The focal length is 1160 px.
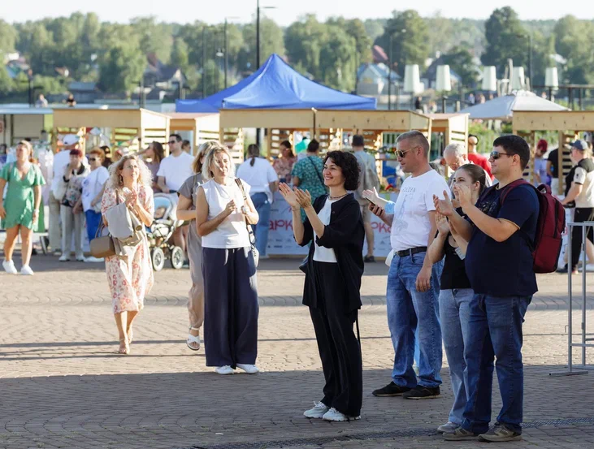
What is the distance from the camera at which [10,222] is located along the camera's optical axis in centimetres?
1577

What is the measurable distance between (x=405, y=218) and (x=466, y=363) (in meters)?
1.51

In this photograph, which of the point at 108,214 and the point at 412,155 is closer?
the point at 412,155

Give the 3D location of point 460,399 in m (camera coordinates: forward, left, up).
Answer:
(6.58, -0.93, -1.00)

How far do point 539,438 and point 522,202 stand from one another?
4.43ft

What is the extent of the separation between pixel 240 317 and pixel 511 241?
131 inches

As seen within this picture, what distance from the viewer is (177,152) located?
17.9 meters

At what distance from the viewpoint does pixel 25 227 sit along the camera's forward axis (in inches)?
626

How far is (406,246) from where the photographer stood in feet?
25.2

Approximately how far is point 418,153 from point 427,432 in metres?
1.90

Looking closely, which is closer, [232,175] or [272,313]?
[232,175]

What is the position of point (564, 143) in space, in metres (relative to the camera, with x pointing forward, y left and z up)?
(20.41, -4.70, 1.43)

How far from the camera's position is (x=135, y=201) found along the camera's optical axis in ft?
33.1

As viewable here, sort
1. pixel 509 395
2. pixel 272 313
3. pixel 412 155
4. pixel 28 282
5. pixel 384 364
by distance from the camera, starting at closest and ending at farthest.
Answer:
pixel 509 395
pixel 412 155
pixel 384 364
pixel 272 313
pixel 28 282

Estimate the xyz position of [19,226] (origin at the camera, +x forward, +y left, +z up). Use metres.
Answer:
(15.91, 3.81, -0.02)

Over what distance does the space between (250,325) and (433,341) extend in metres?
1.75

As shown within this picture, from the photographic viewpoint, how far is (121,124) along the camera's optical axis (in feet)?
67.7

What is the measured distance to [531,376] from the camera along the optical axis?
28.3 feet

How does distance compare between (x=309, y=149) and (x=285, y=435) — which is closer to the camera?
(x=285, y=435)

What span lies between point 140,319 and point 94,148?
6.11 meters

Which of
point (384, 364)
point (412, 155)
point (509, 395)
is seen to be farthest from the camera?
point (384, 364)

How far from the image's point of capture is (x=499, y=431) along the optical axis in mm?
6293

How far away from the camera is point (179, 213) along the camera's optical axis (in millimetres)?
9727
